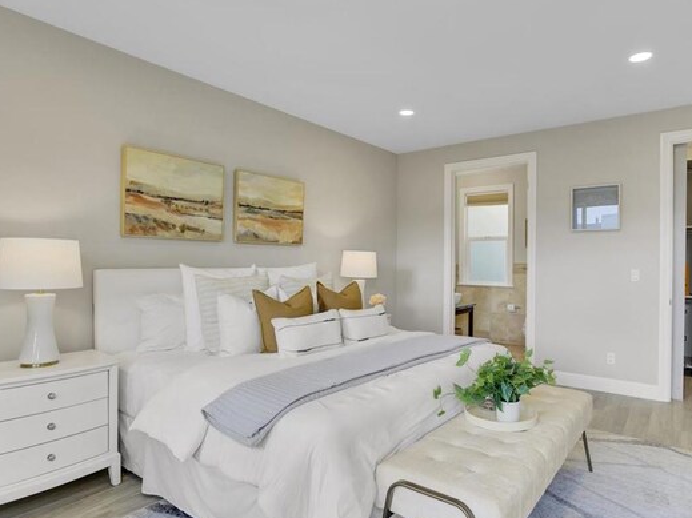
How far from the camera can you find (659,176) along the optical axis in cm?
388

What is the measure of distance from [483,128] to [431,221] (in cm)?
128

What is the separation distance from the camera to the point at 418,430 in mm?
2004

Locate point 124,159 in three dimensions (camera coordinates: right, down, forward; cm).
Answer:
(-145, -66, 307)

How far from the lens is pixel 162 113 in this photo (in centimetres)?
331

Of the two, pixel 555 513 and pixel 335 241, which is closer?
pixel 555 513

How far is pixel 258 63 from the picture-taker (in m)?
3.20

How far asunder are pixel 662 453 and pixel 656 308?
60.7 inches

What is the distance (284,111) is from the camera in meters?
4.16

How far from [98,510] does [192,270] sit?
1.41 metres

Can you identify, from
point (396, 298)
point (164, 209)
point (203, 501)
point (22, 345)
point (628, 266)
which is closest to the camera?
point (203, 501)

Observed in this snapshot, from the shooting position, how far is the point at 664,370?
12.5 ft

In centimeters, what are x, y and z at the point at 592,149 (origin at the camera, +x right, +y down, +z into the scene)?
(238, -105, 424)

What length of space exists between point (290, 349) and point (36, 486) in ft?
4.40

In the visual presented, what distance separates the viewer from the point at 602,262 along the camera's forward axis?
13.7 ft

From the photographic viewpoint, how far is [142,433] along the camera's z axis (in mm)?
2474

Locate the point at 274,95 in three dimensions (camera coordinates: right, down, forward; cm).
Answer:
(-59, -135, 378)

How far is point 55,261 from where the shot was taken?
7.68 ft

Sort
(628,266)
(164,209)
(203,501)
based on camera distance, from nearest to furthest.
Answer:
1. (203,501)
2. (164,209)
3. (628,266)

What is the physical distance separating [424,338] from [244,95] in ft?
8.07

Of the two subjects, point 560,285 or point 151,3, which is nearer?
point 151,3

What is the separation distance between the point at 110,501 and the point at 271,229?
233cm

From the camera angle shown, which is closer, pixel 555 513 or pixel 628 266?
pixel 555 513
